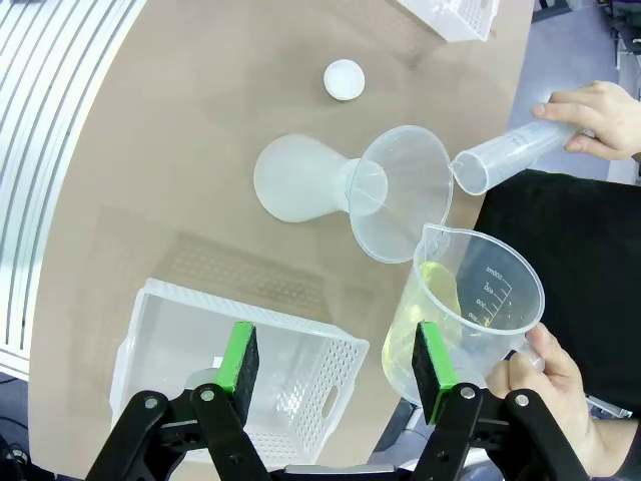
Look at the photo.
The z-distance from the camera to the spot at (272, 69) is 15.7 in.
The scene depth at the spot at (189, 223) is 15.6 in.
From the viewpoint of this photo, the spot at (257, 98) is 15.7 in away.
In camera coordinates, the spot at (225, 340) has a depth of 17.4 in.
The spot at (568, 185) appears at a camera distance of 20.0 in.
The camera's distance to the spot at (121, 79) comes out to 12.9 in.
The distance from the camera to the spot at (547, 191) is 21.2 in.
